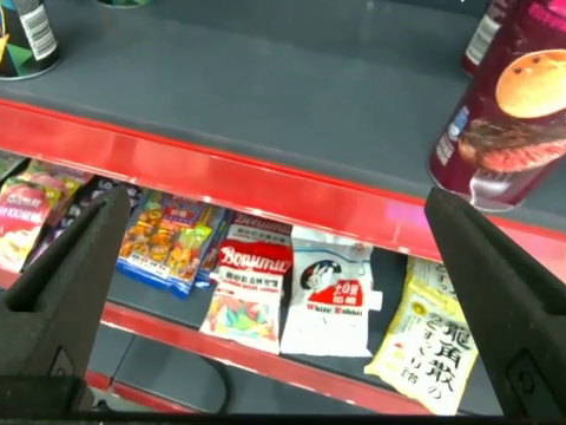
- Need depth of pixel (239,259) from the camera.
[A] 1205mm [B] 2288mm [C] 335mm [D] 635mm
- [D]
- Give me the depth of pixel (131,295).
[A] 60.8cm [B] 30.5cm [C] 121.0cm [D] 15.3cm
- [A]
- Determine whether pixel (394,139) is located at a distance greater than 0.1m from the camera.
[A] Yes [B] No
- [A]
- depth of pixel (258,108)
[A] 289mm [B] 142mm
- [A]
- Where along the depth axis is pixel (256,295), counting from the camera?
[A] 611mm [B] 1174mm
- [A]
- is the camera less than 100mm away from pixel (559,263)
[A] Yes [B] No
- [B]
